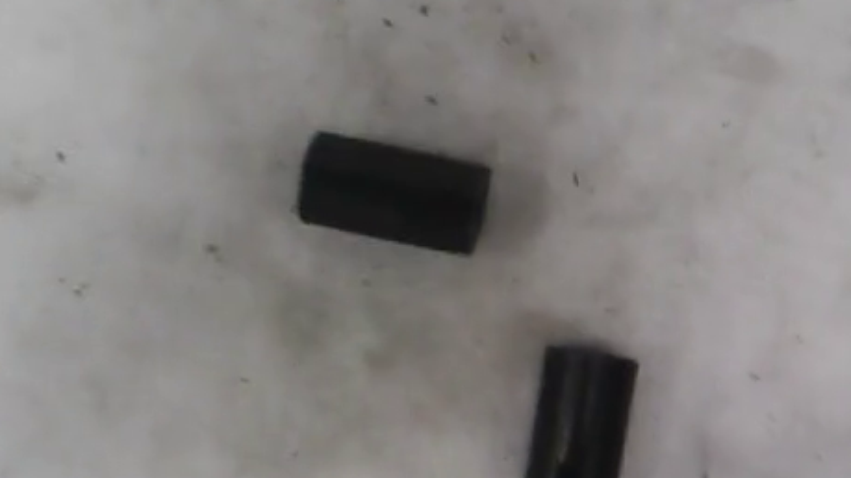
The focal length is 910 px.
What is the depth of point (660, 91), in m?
0.177
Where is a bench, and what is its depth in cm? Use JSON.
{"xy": [829, 243], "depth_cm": 17.9}
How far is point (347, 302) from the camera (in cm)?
18.1
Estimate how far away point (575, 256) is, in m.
0.180
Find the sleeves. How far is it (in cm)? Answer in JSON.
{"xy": [579, 438], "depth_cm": 17.0}
